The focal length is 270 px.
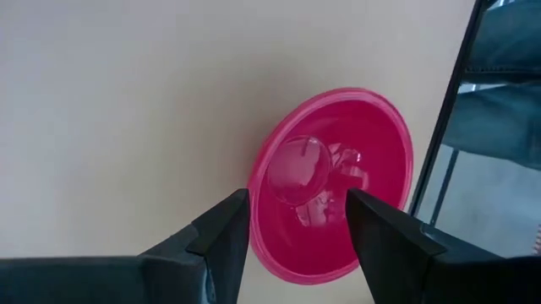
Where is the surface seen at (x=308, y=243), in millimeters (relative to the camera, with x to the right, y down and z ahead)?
(20, 52, 159)

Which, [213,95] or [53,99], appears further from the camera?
[213,95]

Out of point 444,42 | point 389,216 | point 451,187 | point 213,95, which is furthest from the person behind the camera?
point 451,187

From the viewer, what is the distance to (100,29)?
0.129 meters

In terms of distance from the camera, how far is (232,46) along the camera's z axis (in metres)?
0.161

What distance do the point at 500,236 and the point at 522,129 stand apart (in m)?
2.097

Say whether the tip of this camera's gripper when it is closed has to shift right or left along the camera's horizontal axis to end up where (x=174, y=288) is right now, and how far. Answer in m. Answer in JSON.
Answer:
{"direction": "left", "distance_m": 0.026}

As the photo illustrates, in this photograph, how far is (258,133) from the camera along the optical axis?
18.3 centimetres

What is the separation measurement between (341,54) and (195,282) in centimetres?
19.0

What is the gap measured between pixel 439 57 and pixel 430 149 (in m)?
0.089

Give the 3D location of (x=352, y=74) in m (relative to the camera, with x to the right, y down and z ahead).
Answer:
(0.062, -0.061, 0.211)

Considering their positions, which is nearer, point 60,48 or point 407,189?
point 60,48

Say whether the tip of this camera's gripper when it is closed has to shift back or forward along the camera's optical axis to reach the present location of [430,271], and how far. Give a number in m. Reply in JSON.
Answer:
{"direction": "back", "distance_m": 0.052}

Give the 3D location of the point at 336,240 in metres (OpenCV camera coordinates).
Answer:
(0.038, 0.052, 0.166)

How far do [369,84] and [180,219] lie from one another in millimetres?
175

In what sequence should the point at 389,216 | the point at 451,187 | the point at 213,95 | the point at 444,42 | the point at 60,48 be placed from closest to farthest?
the point at 389,216 < the point at 60,48 < the point at 213,95 < the point at 444,42 < the point at 451,187

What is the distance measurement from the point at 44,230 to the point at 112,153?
0.051 m

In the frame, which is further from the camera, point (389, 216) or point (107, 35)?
point (107, 35)

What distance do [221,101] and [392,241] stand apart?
12.6 centimetres

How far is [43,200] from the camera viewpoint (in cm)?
13.4

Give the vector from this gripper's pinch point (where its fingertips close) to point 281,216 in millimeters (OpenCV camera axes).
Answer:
(-5, 18, 52)

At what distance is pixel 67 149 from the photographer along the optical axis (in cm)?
13.4

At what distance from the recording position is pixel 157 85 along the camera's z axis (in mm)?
147

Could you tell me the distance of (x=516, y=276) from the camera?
3.9cm

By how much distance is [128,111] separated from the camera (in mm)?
143

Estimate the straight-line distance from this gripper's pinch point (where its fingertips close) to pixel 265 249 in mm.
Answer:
31

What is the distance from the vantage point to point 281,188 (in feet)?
0.544
